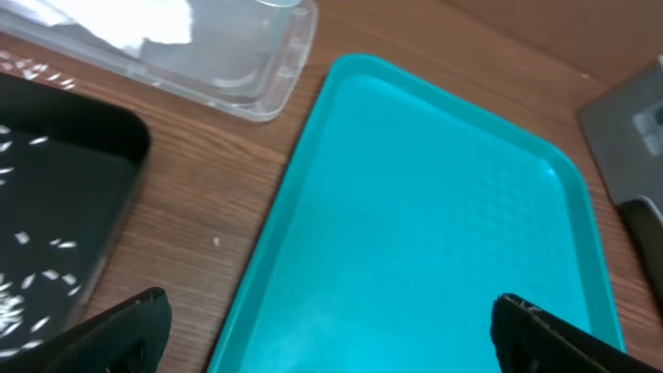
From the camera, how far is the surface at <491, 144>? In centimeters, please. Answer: 36.3 cm
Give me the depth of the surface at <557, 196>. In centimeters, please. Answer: 35.9 cm
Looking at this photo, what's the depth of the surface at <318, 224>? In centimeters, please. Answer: 24.5 cm
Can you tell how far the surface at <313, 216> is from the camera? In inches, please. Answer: 9.7 in
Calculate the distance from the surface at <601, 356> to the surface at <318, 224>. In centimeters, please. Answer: 19.4 cm
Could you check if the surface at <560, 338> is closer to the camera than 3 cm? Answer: no
